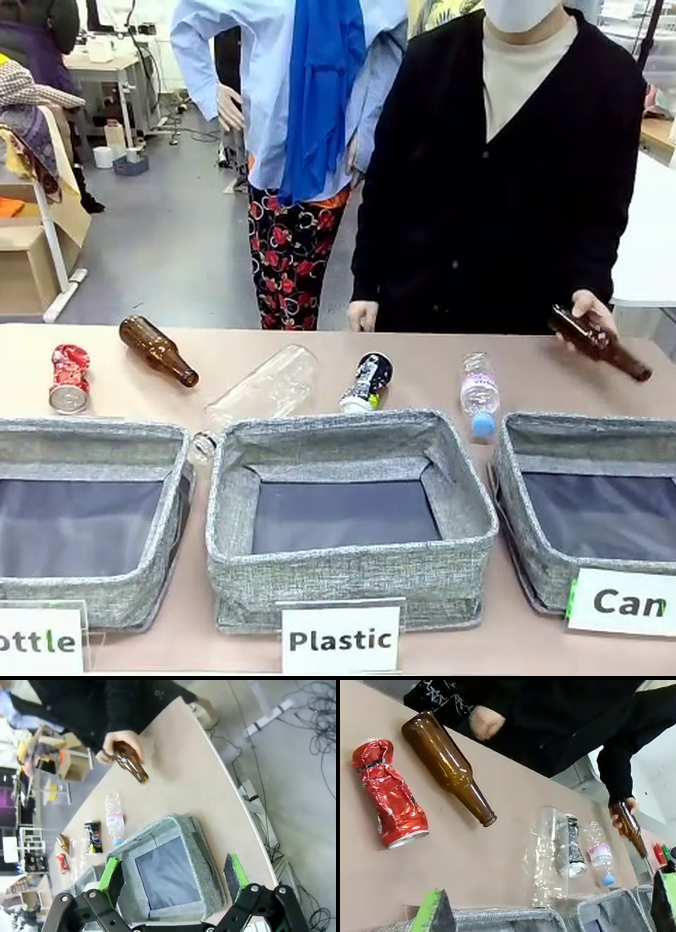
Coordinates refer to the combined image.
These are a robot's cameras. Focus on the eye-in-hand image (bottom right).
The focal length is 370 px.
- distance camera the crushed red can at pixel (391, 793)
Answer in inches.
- Approximately 16.2 in.
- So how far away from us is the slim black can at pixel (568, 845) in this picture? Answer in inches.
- Approximately 30.0 in.
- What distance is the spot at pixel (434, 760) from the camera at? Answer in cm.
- Approximately 52.0 cm.
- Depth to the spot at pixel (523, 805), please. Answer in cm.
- Approximately 74.4 cm.
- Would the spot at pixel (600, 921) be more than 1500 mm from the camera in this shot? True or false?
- False.
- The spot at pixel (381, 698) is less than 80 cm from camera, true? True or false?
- True.
